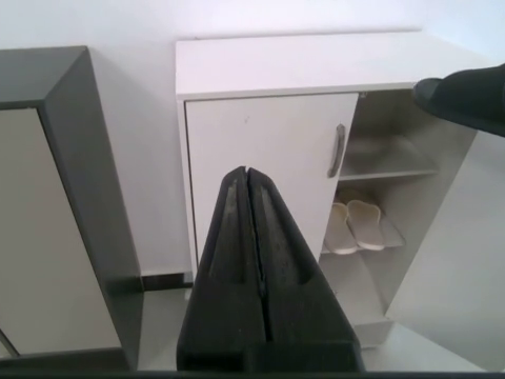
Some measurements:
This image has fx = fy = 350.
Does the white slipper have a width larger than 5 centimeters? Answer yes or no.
yes

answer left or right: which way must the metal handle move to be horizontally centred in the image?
left

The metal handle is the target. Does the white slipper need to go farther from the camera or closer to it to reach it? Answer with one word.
closer

